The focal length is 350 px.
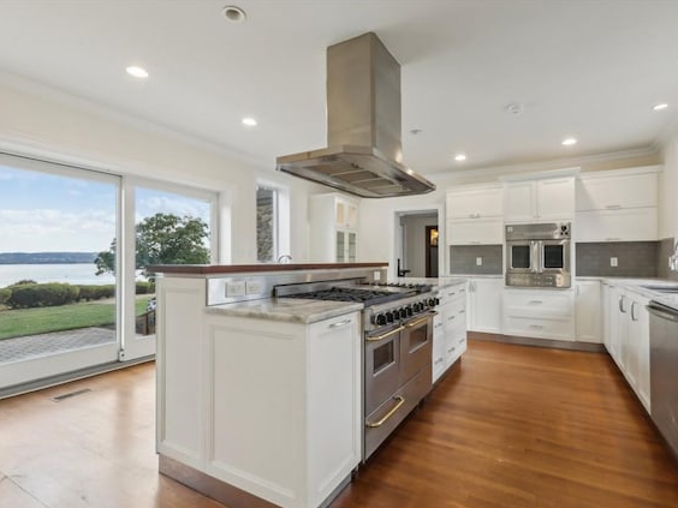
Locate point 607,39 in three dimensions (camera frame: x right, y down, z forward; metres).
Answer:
(1.73, -1.38, 2.19)

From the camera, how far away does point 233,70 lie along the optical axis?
2706 millimetres

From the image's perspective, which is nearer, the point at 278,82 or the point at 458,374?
the point at 278,82

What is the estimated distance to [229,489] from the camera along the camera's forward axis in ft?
5.40

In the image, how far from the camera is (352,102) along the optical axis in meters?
2.31

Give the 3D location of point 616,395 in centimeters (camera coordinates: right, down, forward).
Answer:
(232, 119, 285)

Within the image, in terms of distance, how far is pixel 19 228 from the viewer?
124 inches

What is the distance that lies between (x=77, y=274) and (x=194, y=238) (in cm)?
128

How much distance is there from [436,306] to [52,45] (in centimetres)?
339

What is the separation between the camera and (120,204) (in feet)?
12.3

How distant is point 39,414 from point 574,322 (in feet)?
17.8

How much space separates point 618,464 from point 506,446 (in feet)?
1.88

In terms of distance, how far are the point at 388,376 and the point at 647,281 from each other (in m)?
3.27

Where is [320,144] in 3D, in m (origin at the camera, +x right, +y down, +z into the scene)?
(-0.23, -1.39, 4.45)

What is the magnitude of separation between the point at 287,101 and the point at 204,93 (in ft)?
2.36

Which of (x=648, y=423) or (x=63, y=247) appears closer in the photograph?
(x=648, y=423)

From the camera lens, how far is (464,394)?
116 inches

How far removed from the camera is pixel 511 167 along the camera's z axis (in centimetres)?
524

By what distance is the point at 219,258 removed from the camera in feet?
15.5

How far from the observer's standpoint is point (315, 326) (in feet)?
4.84

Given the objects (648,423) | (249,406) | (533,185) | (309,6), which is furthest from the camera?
(533,185)

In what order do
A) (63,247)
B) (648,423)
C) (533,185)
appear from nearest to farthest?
(648,423)
(63,247)
(533,185)
